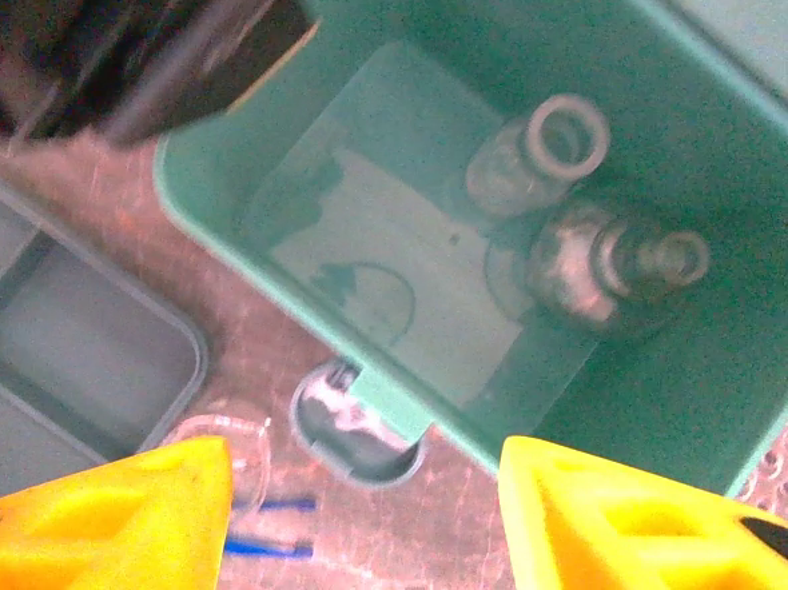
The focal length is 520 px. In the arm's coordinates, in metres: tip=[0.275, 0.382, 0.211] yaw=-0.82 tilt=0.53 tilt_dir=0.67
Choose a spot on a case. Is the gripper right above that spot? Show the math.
Case: pixel (708, 377)
Going straight down, the gripper lands at: (356, 396)
Error right in the picture: about 0.134 m
Error up in the picture: about 0.000 m
Picture right, in the arm's axes = (cos(yaw), sin(yaw)) = (cos(-0.82), sin(-0.82)) = (0.682, -0.731)
Picture up, in the arm's axes = (-sin(yaw), cos(yaw)) = (0.731, 0.682)
Move = error right * picture right + error up * picture up = 0.134 * (0.682, -0.731) + 0.000 * (0.731, 0.682) = (0.091, -0.098) m
Goal = tip + move = (0.275, 0.382) + (0.091, -0.098) = (0.366, 0.284) m
Distance to move = sqrt(0.091^2 + (-0.098)^2) = 0.134 m
Lined up (within 0.02 m)? 0.134 >= 0.02, so no
